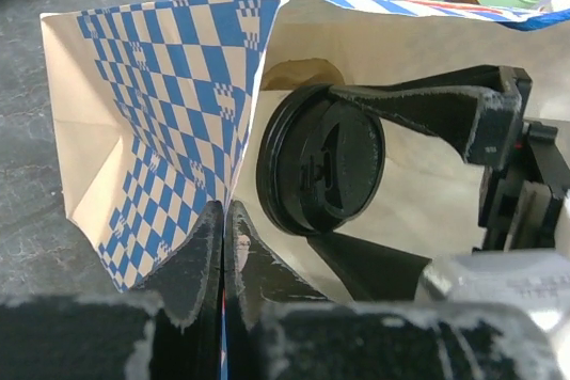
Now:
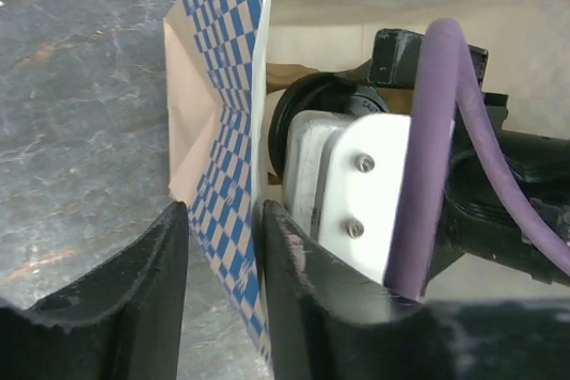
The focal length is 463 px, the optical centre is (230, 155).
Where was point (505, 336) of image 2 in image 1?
on the gripper
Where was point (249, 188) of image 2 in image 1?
moved
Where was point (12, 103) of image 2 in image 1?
out of view
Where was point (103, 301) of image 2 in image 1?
on the gripper
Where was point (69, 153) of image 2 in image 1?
out of view
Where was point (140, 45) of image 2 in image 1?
out of view
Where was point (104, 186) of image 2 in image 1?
out of view
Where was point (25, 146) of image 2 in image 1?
out of view
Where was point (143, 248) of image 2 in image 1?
on the gripper
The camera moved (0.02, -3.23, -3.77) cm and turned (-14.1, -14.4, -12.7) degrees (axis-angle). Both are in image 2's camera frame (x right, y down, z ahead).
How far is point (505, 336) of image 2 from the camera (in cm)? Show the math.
In image 1: it moves with the camera, so can't triangulate
Estimated depth ≈ 3.2 cm
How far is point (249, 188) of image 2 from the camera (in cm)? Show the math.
In image 1: it moved, so can't triangulate
Estimated depth ≈ 13.5 cm
